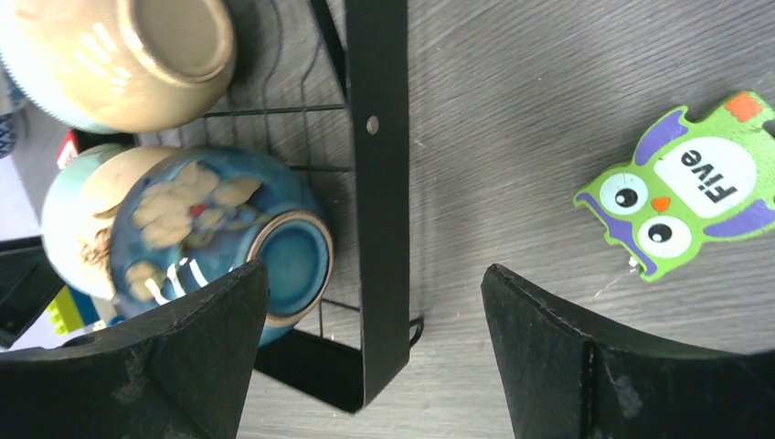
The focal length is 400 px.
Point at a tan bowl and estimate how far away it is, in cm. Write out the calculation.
Location: (106, 187)
Edge pixels: (77, 288), (138, 147)
Size in the image = sqrt((138 - 77)**2 + (288 - 147)**2) = 154 px
Real size ~ 9.7 cm
Depth = focal length * real size / size in the image = 400 * 9.7 / 154 = 25.2 cm
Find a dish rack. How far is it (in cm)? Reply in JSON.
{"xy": [308, 100], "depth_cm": 26.6}
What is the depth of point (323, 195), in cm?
28.0
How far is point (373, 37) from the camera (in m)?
0.178
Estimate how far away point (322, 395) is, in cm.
23.2
